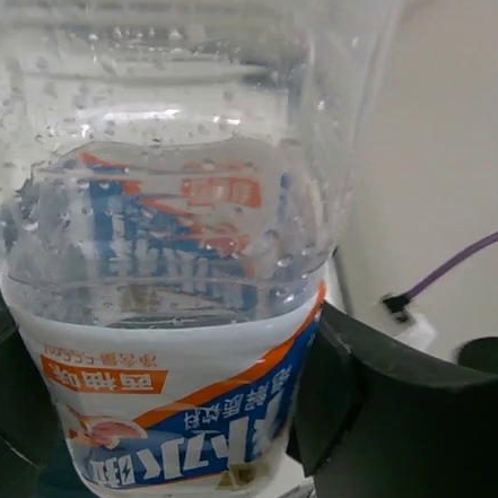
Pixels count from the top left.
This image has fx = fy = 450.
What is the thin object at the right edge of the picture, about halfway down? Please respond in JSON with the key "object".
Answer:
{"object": "purple cable"}
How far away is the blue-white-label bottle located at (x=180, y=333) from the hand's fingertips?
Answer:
6.4 centimetres
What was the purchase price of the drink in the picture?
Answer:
The photo cannot show that.
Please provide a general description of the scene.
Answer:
A clear plastic container with droplets on its inner surface and a white, blue and orange label fills much of the view, and the printing on the label appears upside down. Dark gripper parts are visible on either side of it. Behind it are a pale, plain surface and a thin cable with a dark end.
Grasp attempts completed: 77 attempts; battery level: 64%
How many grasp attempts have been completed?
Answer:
A total of 77 grasp attempts have been completed.
